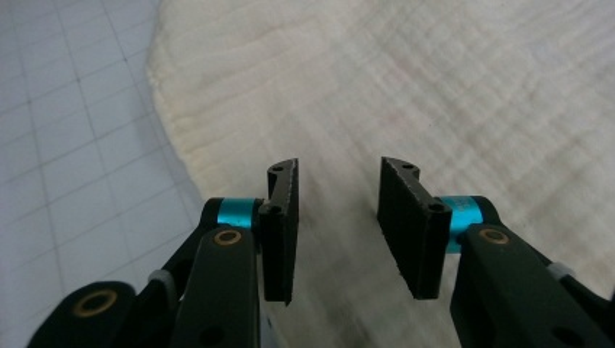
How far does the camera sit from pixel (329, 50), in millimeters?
About 143 millimeters from the camera.
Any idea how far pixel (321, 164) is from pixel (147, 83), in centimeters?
That's roughly 9.1 centimeters.
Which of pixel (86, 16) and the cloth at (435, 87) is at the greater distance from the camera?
The more distant is pixel (86, 16).
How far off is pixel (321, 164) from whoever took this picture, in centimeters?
11.9 centimeters, roughly.
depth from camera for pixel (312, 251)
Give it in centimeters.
It's roughly 10.5 centimeters from the lens.
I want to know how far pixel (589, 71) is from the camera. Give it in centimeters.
About 12.6 centimeters from the camera.
